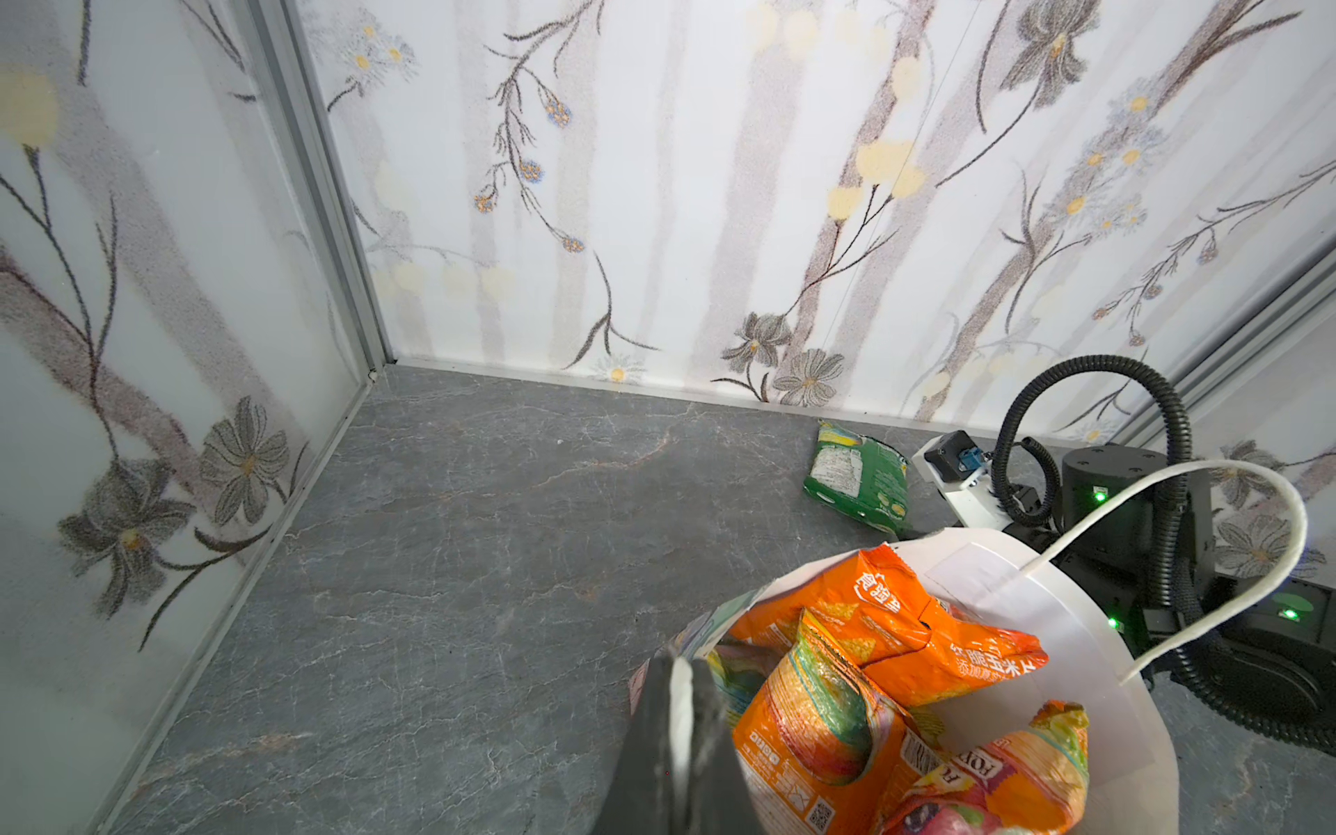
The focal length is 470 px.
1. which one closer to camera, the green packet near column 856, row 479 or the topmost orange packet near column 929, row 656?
The topmost orange packet is nearer the lens.
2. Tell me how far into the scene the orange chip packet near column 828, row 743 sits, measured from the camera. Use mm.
Somewhere near 221 mm.
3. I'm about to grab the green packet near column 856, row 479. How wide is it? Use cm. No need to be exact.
12 cm wide.
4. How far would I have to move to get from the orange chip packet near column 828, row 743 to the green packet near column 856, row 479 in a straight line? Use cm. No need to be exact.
I'd say 38 cm.
